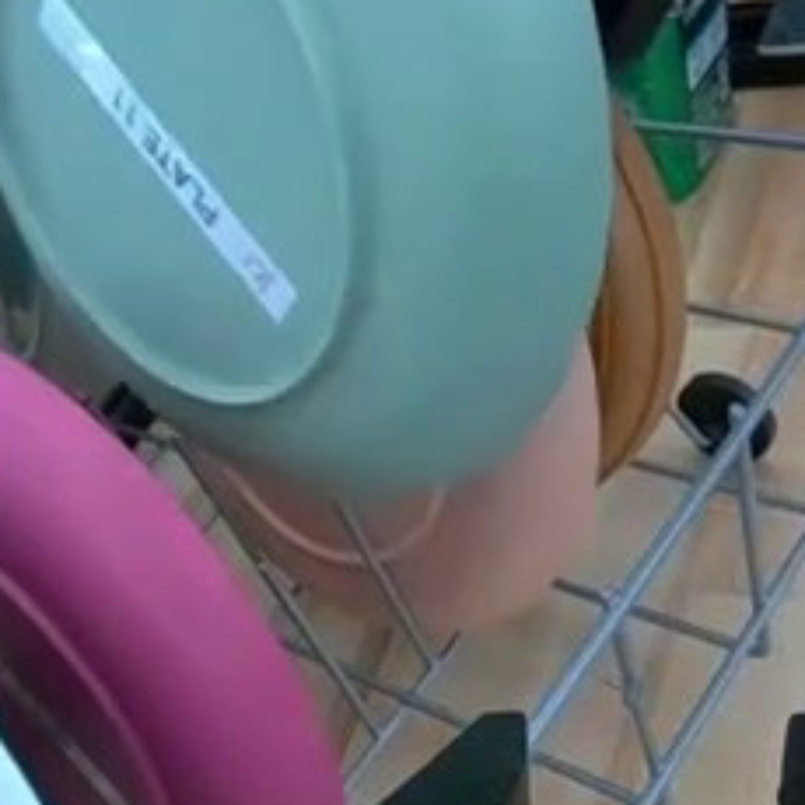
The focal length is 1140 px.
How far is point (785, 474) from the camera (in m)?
0.482
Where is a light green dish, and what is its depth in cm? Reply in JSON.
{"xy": [288, 110], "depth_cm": 23.6}
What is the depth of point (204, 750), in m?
0.259
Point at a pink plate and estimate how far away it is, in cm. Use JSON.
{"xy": [15, 526], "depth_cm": 24.6}
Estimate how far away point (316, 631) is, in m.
0.486
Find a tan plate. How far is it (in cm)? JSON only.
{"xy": [638, 299], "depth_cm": 35.7}
